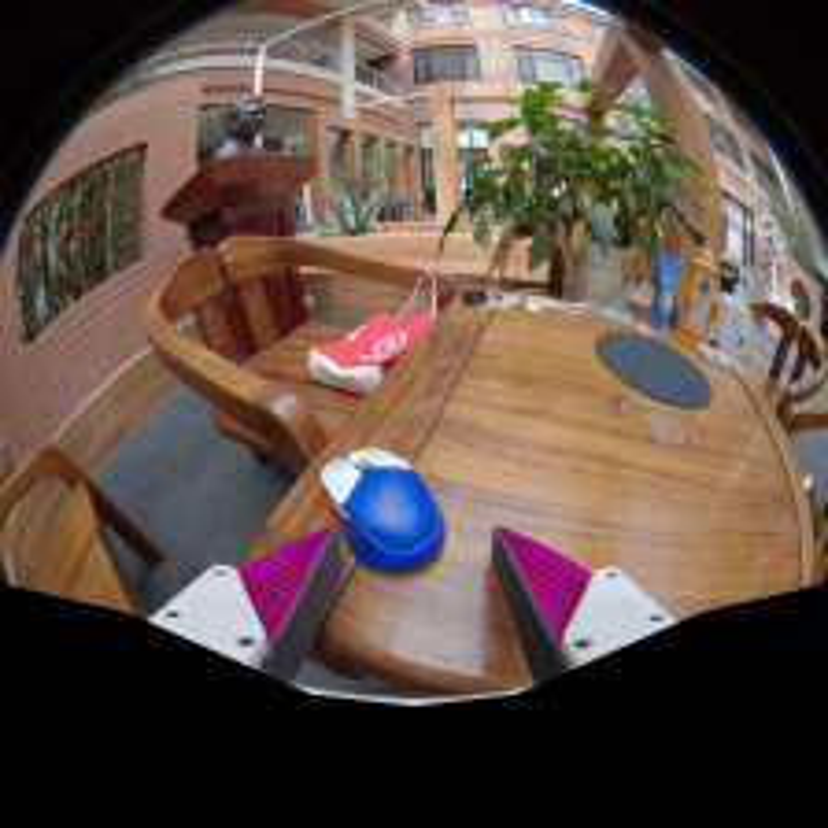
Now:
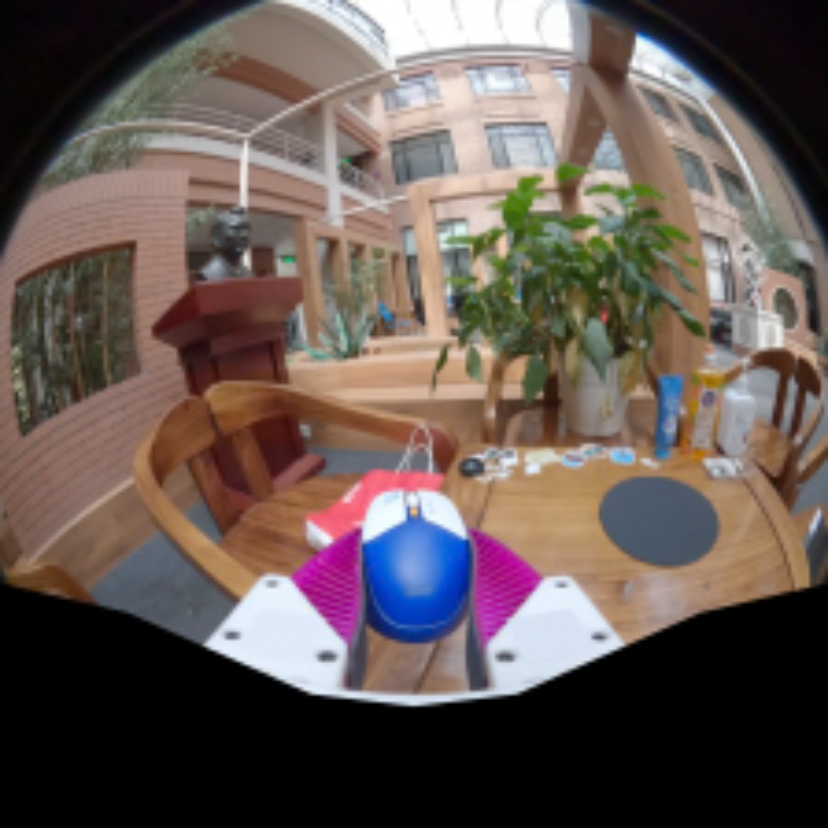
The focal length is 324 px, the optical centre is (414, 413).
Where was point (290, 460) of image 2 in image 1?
[293, 325]
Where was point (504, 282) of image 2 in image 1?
[518, 168]
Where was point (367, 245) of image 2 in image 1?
[381, 137]
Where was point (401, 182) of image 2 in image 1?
[420, 83]
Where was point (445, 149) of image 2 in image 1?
[470, 60]
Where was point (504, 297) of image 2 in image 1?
[517, 180]
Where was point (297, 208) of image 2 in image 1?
[310, 103]
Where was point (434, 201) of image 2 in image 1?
[454, 101]
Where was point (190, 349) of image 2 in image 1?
[199, 223]
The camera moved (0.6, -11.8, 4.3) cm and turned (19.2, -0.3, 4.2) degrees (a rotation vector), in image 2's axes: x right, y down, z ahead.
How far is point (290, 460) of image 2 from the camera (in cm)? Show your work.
In image 1: (293, 325)
Lens distortion: too large to triangulate
Depth ≈ 169.1 cm
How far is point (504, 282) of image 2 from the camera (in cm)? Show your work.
In image 1: (518, 168)
Lens distortion: too large to triangulate
Depth ≈ 110.3 cm
